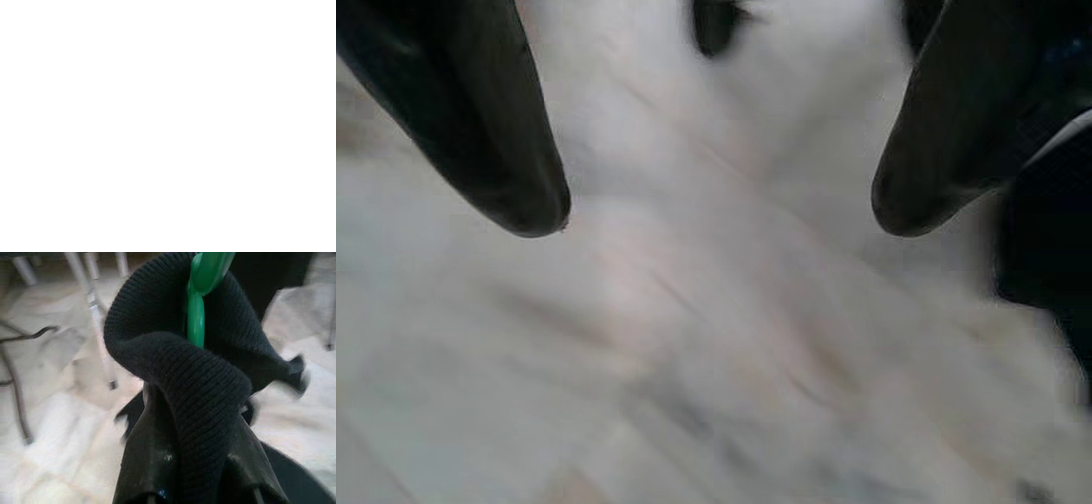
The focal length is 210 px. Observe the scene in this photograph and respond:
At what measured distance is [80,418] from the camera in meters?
0.810

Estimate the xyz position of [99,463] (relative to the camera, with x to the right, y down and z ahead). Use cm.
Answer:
(-23.3, 28.7, 72.0)

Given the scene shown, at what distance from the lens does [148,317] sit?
75 mm

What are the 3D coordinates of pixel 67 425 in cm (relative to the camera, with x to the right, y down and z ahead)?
(-37.7, 17.4, 79.4)

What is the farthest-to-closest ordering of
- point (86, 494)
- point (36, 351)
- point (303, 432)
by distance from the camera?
point (36, 351), point (303, 432), point (86, 494)

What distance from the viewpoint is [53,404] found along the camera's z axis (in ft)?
2.752

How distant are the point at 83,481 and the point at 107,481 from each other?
0.078 metres

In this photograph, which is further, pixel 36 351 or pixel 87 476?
pixel 36 351

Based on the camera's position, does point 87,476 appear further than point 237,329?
Yes

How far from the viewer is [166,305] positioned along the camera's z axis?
0.248ft

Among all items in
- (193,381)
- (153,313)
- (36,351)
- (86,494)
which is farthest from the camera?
(36,351)

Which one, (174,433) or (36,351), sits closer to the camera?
(174,433)

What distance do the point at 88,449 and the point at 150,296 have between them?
0.780 meters

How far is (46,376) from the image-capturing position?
0.906 m

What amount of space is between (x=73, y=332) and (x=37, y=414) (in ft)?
1.452

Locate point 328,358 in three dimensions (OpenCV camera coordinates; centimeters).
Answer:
(73.6, -10.0, 94.4)

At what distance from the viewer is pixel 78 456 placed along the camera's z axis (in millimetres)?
735

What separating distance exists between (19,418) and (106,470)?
35.5 cm

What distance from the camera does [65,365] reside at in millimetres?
938

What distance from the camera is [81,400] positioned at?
84.6 centimetres

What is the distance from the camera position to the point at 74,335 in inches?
40.86

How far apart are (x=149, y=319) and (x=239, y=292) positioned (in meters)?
0.032

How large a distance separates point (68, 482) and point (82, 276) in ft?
2.230
